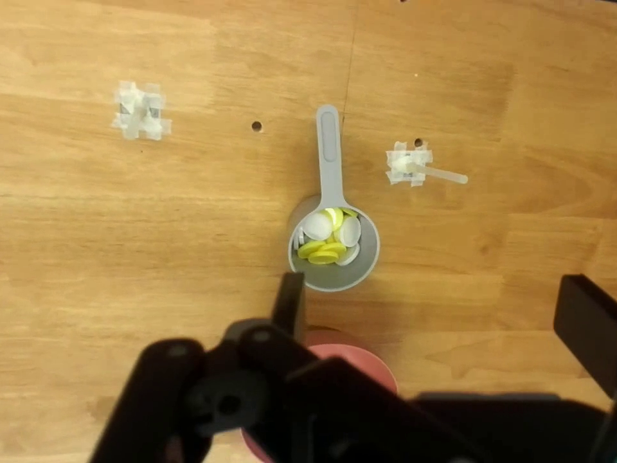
Comparing how far the handle at (329,155) and pixel (292,355) are from the camera, the nearer is pixel (292,355).
Pixel (252,256) is at a depth of 0.49 meters.
Comparing pixel (513,332) with pixel (575,79), the nearer to the camera is pixel (575,79).
The distance between the lens and the thin taped sticks at (445,173) is 0.41 meters.
The straight-line distance between pixel (575,79) and the handle at (329,155) is 0.28 meters.
Along the camera's viewing axis, pixel (122,268) is 0.47 meters out.
